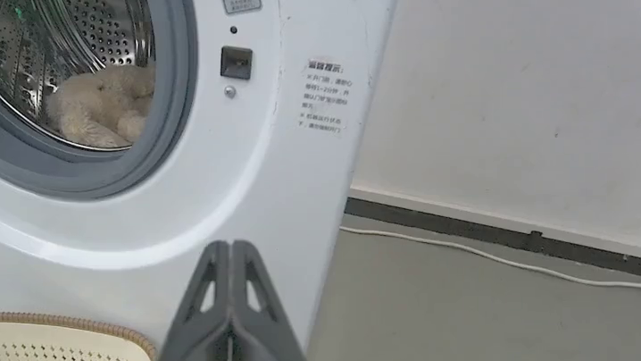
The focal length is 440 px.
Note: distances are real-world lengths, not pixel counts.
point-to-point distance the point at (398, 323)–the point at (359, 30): 602mm
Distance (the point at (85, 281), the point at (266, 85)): 316mm
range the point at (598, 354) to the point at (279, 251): 679mm
